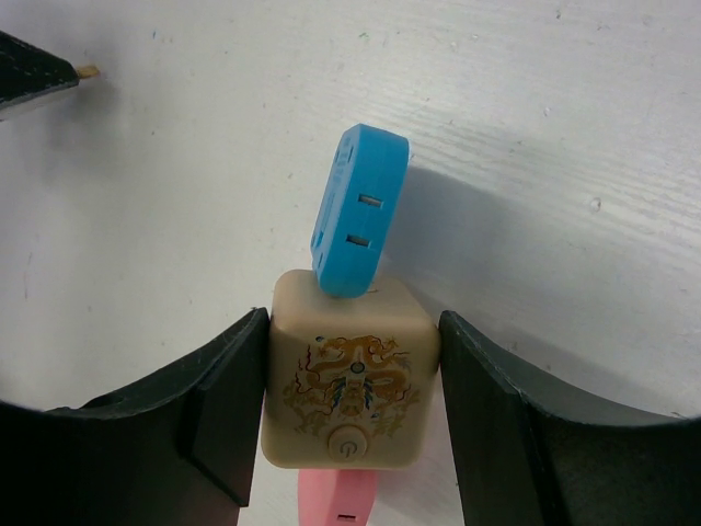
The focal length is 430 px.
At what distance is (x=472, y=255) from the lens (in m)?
0.184

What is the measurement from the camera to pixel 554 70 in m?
0.166

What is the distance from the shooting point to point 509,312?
178 mm

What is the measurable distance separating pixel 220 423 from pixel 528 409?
6.1 cm

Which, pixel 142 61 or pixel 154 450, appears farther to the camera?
pixel 142 61

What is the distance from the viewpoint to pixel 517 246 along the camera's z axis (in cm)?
17.5

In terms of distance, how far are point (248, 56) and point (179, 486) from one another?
0.232 metres

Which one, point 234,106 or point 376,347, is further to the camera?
point 234,106

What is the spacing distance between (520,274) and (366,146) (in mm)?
91

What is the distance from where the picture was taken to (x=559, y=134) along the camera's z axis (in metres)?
0.166

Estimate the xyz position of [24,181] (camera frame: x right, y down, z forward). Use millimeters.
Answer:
(-287, -76, 364)

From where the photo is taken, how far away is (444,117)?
0.188 meters

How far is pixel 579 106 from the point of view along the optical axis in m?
0.163

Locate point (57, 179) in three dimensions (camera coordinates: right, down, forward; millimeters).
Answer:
(-240, -72, 339)

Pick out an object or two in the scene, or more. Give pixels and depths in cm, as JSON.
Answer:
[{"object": "table", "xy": [570, 99], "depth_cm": 16.4}, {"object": "socket", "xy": [351, 384], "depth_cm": 13.3}]

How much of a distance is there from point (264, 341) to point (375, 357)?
34 mm

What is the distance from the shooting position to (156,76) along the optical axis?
27.8 cm

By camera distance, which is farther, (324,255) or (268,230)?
(268,230)
